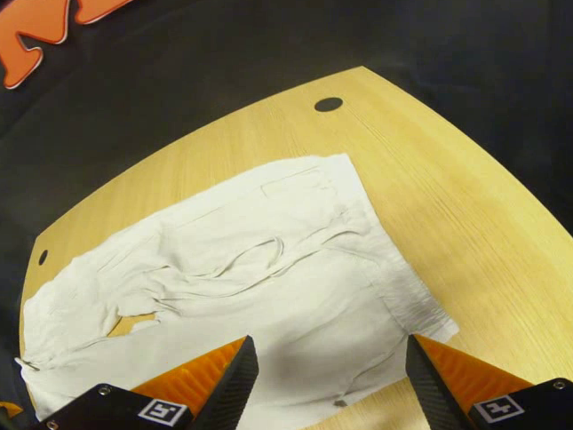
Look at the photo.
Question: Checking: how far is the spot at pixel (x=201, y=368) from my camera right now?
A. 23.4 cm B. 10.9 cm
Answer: B.

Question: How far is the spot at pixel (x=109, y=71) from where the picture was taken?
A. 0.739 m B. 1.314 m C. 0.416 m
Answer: C.

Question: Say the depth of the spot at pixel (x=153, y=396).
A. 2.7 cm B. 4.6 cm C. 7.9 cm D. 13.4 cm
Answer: C.

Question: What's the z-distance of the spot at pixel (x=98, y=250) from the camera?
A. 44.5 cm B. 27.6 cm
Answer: A.

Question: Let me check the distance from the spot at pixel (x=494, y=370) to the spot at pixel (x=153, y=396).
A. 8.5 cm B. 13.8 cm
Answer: B.

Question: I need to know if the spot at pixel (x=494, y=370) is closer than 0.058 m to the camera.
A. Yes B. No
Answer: B.

